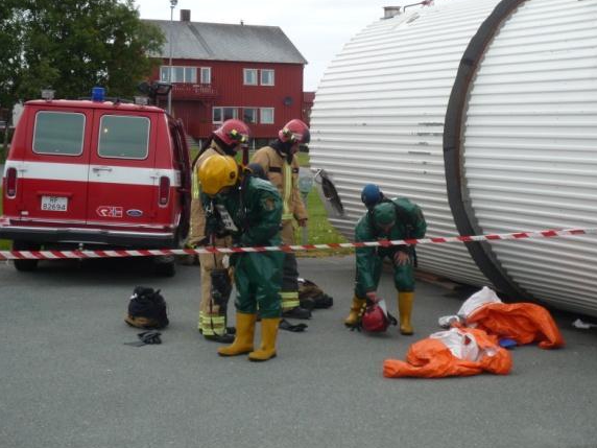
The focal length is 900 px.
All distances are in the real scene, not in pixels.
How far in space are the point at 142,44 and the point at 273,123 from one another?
13.2 metres

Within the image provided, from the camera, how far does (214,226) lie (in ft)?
23.0

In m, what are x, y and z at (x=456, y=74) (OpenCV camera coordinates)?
(1.41, -1.33, 8.01)

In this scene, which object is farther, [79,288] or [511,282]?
[79,288]

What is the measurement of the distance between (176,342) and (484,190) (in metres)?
2.87

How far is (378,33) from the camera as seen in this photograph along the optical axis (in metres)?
10.1

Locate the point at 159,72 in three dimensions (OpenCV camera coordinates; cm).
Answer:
(-831, -903, 5390)

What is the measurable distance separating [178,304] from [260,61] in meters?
47.5

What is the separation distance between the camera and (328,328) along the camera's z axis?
7955 mm

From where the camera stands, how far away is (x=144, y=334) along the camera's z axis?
24.1 feet

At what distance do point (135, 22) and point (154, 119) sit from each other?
116 ft

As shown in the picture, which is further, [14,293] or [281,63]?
[281,63]

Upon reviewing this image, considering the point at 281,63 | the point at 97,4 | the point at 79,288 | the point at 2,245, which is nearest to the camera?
the point at 79,288

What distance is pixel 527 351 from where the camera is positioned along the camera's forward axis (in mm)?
7084

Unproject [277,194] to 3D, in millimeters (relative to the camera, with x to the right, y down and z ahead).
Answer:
(-162, -222, 6850)

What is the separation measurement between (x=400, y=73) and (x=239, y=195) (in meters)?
2.94

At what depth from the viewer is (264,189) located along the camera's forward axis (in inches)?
267

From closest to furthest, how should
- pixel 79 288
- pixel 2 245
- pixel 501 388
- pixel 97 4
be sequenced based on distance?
pixel 501 388 → pixel 79 288 → pixel 2 245 → pixel 97 4

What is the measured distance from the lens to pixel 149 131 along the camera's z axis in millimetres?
9966

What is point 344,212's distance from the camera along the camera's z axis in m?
10.2

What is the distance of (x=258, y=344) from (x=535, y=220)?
2.44 m

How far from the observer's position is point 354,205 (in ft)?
32.6

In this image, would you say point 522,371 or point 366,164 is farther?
point 366,164
